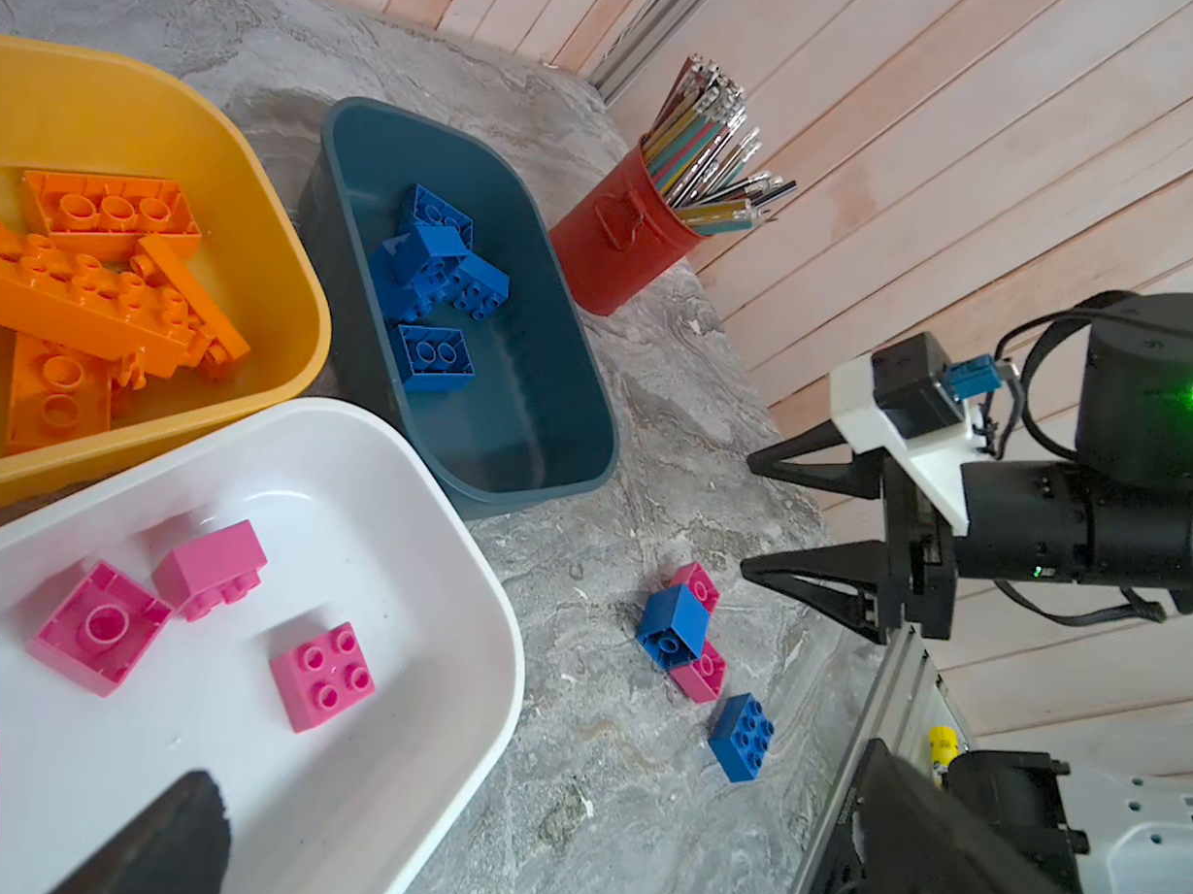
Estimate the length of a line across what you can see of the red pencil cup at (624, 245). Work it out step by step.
True span ~ 8.6 cm
Edges: (585, 197), (652, 280)
Span in the image = sqrt((652 - 585)**2 + (280 - 197)**2) = 107 px
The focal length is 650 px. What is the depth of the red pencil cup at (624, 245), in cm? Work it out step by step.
Distance from the camera = focal length * true span / span in the image = 650 * 8.6 / 107 = 52.2 cm
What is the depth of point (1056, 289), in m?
0.637
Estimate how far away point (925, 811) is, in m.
0.079
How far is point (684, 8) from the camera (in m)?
0.767
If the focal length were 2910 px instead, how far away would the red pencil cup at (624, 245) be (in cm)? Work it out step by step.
Distance from the camera = focal length * true span / span in the image = 2910 * 8.6 / 107 = 233.9 cm
